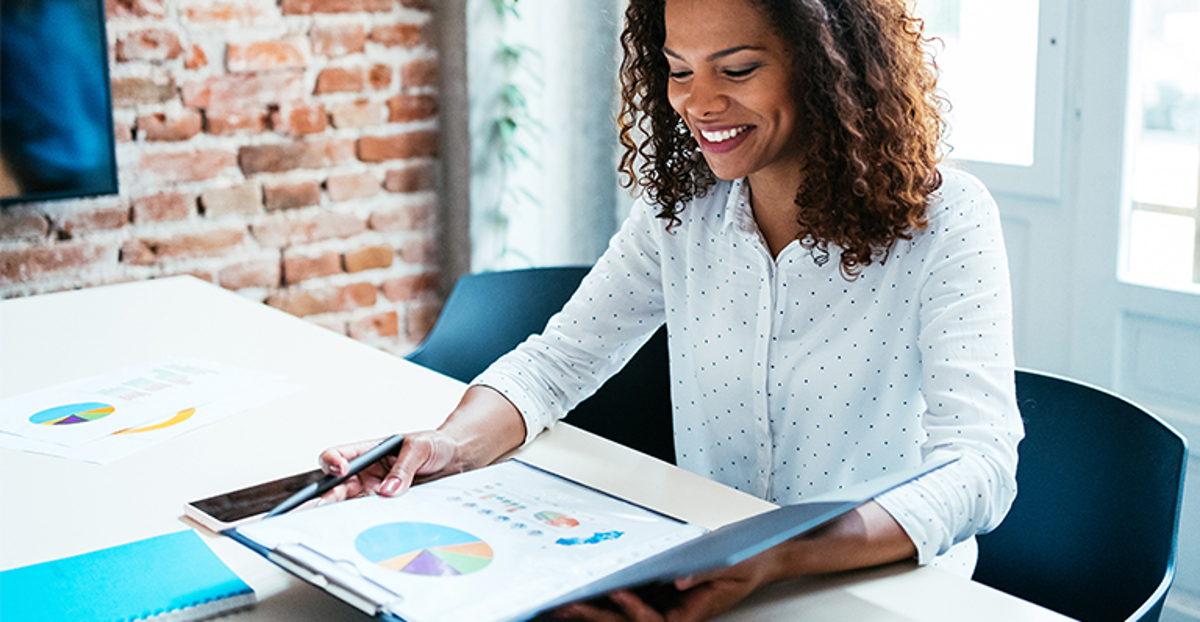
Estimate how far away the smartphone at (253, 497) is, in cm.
101.2
